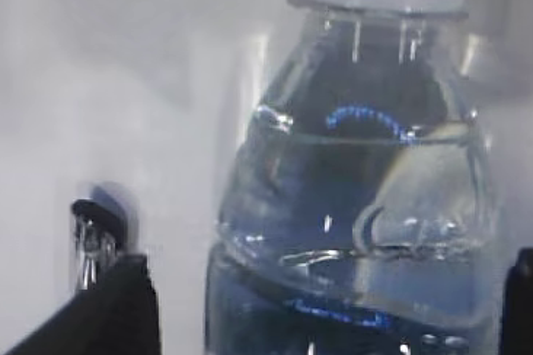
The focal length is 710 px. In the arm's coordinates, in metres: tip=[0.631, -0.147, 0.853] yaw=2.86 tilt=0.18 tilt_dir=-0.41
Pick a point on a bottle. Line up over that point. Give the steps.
Bottle: pixel (356, 265)
Spot straight below the gripper: (328, 260)
Gap right in the picture ≈ 0.005 m
Gap up in the picture ≈ -0.002 m
Picture right, in the arm's axes = (cos(yaw), sin(yaw)) = (cos(2.86), sin(2.86)) = (-0.961, 0.278)
Picture up, in the arm's axes = (-sin(yaw), cos(yaw)) = (-0.278, -0.961)
Move = gap right * picture right + gap up * picture up = 0.005 * (-0.961, 0.278) + (-0.002) * (-0.278, -0.961) = (-0.004, 0.003) m
Target = tip + move = (0.631, -0.147) + (-0.004, 0.003) = (0.627, -0.144) m
Distance to move = sqrt((-0.004)^2 + 0.003^2) = 0.005 m
Lined up before moving (within 0.02 m)? 0.005 < 0.02, so yes
